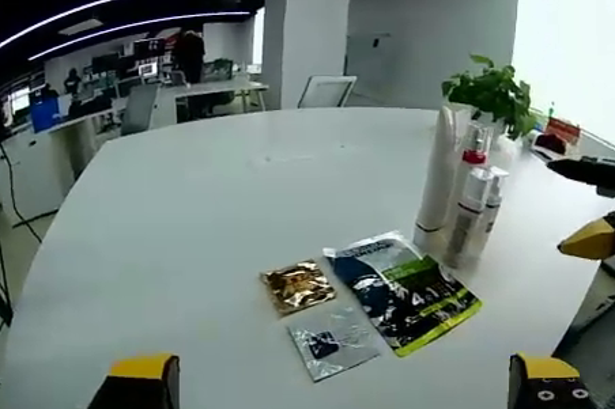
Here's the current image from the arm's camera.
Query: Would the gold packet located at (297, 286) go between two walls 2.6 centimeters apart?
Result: no
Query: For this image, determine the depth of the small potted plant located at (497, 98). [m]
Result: 0.824 meters
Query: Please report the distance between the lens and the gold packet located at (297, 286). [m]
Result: 0.297 meters
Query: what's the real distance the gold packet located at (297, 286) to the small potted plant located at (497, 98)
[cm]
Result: 96.3 centimeters
